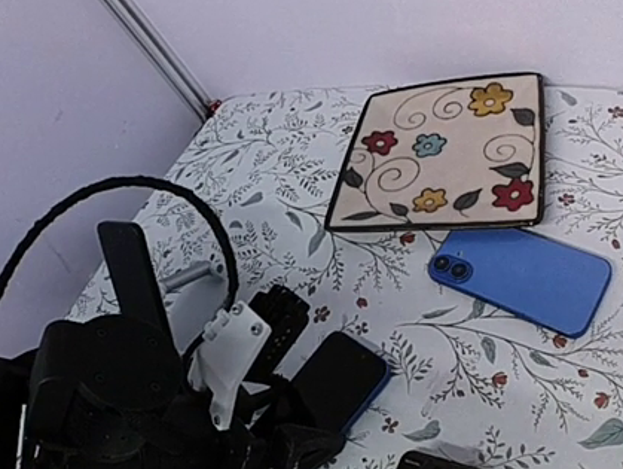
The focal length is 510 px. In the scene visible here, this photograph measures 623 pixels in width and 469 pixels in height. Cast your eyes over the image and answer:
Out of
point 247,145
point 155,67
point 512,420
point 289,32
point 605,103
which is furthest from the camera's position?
point 155,67

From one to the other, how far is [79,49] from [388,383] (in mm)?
653

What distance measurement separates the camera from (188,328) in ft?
1.708

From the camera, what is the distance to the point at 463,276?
15.70 inches

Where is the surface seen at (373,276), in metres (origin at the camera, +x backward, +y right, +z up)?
(-0.453, 0.056, -0.037)

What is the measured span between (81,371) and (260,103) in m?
0.612

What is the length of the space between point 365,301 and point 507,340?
0.436 ft

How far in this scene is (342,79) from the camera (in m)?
0.669

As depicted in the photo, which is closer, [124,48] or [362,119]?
[362,119]

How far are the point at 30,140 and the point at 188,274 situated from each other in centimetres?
36.3

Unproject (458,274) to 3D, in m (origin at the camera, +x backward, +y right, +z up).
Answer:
(-0.402, 0.120, -0.031)

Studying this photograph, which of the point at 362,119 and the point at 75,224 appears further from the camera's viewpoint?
the point at 75,224

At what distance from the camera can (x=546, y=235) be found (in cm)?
39.4

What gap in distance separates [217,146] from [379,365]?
0.462m

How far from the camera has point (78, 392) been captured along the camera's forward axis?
207mm

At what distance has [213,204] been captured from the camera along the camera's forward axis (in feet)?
2.112

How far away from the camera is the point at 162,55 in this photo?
783 millimetres

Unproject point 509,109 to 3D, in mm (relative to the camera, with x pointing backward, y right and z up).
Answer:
(-491, 206, 131)

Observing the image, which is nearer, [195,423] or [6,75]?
[195,423]

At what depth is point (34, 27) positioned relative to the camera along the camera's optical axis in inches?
24.61

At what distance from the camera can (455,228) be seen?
0.430m

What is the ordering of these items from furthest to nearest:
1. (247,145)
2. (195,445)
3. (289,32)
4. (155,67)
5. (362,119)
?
(155,67), (247,145), (289,32), (362,119), (195,445)

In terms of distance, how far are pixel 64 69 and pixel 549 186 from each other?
66.6 centimetres
